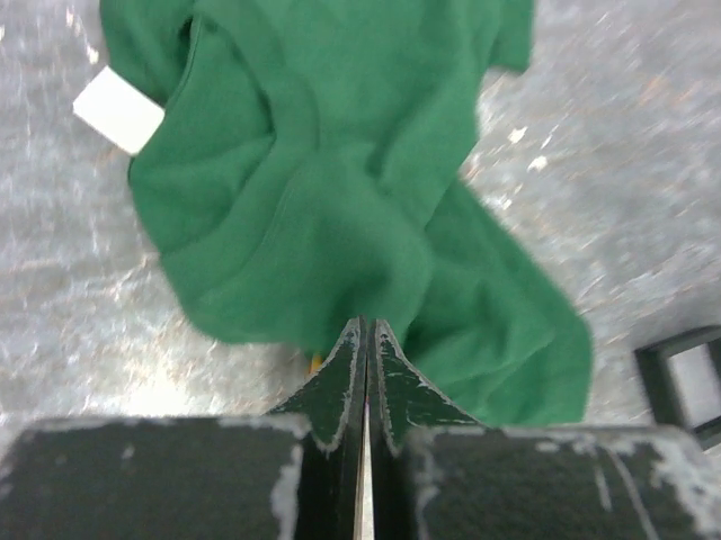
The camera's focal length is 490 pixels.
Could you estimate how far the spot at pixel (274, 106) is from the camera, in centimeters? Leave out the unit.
25.3
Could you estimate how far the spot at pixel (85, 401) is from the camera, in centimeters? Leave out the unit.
24.7
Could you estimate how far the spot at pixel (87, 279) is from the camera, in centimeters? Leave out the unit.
25.7
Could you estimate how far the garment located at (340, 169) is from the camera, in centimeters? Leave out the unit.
22.5
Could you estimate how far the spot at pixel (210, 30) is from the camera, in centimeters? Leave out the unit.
26.6
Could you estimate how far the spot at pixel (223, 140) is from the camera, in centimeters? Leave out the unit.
23.8
